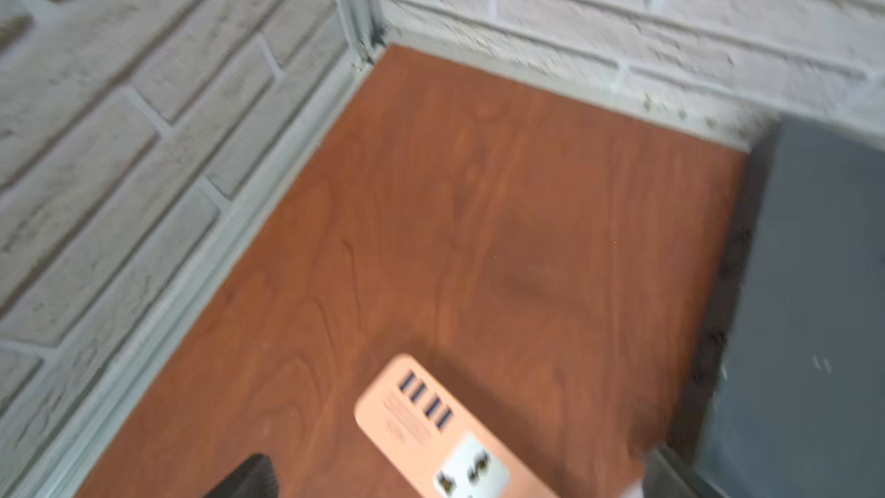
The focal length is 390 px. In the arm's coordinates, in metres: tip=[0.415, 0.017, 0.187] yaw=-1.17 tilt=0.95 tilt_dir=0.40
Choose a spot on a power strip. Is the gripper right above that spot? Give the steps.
Power strip: at (462, 470)
Spot straight below the gripper: (464, 462)
Gap right in the image ≈ -0.001 m
Gap up in the image ≈ -0.004 m
Image right, in the arm's axes = (cos(yaw), sin(yaw)) = (cos(-1.17), sin(-1.17)) = (0.390, -0.921)
Image up, in the arm's axes = (-sin(yaw), cos(yaw)) = (0.921, 0.390)
Move = gap right × image right + gap up × image up = -0.001 × (0.390, -0.921) + (-0.004) × (0.921, 0.390) = (-0.004, -0.001) m
New position = tip + move = (0.415, 0.017) + (-0.004, -0.001) = (0.411, 0.016) m
Length of the move = √((-0.004)² + (-0.001)²) = 0.004 m
Lined up (within 0.02 m)? 0.004 < 0.02, so yes
